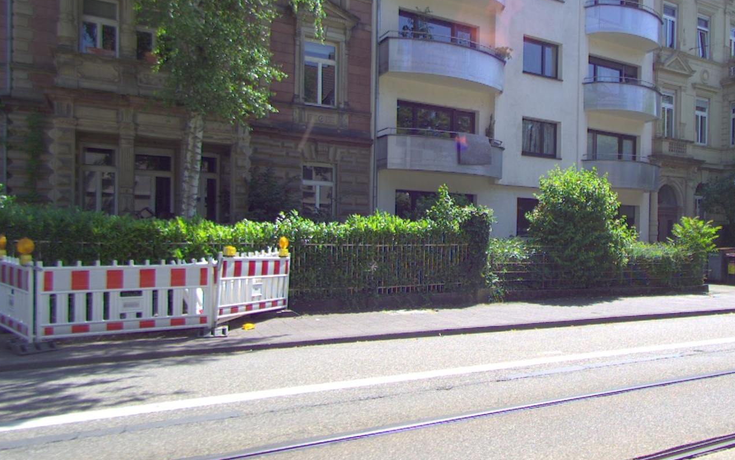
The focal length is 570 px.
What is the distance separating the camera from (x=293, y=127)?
56.0 feet

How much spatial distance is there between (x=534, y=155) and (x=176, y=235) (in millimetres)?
14337

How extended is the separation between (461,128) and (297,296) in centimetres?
920

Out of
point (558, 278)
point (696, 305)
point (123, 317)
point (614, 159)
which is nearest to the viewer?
point (123, 317)

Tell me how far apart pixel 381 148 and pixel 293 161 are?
9.12ft

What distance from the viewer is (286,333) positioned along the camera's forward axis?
27.2 ft

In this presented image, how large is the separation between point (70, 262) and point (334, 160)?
10.5m

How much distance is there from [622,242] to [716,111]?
49.3ft

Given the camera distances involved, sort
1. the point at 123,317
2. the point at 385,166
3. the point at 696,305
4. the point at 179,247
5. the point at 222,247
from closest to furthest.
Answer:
the point at 123,317 → the point at 222,247 → the point at 179,247 → the point at 696,305 → the point at 385,166

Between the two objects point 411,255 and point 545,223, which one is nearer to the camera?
point 411,255

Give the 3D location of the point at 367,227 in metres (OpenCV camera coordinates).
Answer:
(0.03, -0.05, 11.80)

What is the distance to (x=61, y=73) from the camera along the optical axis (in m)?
13.1

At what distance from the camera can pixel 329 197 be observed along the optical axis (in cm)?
1784

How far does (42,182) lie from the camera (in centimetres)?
1452

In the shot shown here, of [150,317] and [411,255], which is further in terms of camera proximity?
[411,255]

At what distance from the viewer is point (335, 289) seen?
11469mm

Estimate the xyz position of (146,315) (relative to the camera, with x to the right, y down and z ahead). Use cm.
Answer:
(-312, 117, 845)

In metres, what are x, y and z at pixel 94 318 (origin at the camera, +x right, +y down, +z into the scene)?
(-3.68, 1.16, 8.16)

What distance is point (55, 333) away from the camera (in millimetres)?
9181

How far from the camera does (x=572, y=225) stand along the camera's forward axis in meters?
14.3

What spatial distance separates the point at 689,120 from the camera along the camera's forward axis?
24906mm

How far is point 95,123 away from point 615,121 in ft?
61.7

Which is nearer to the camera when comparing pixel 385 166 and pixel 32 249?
pixel 32 249
